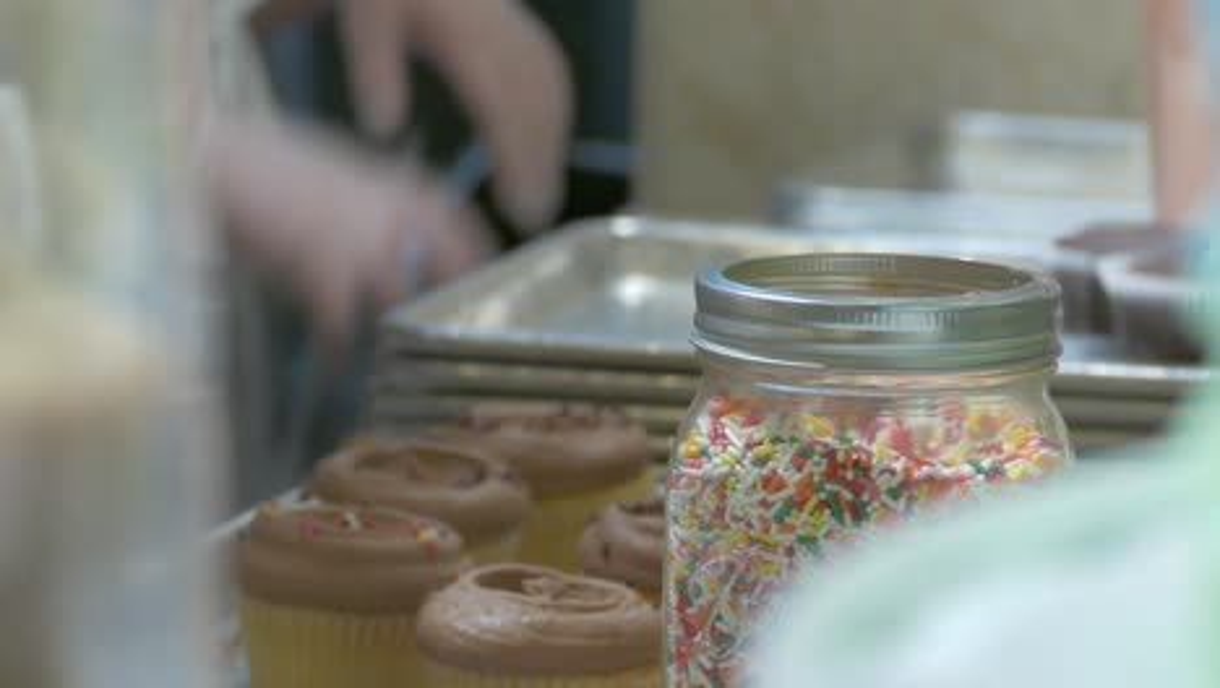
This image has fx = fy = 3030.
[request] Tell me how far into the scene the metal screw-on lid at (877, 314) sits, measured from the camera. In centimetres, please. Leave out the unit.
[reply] 73.7
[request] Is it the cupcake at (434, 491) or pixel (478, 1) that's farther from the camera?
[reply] pixel (478, 1)
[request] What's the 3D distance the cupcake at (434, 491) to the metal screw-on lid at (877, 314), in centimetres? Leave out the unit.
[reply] 26.1
